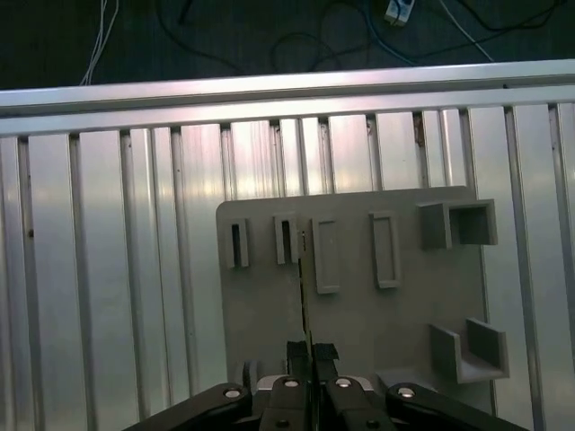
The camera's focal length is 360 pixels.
Operator: Camera-to-spot at pixel [552, 83] range? (in cm) Round it. Just the number.
Robot: 31
Operator: The spot at pixel [378, 16] and the spot at pixel [133, 189]: which of them is farther from the lens?
Robot: spot at pixel [378, 16]
Operator: Who's closer to the camera, the spot at pixel [470, 149] or the spot at pixel [315, 70]?
Robot: spot at pixel [470, 149]
Operator: How far does the ribbed aluminium table located at [117, 269] lie from the point of view of this shot? (in cm) Round it. Just the number.
Robot: 28
Operator: Straight-line distance, the spot at pixel [315, 70] to the ribbed aluminium table located at [117, 269]? (in cm) Round it. Just the number.
Robot: 102
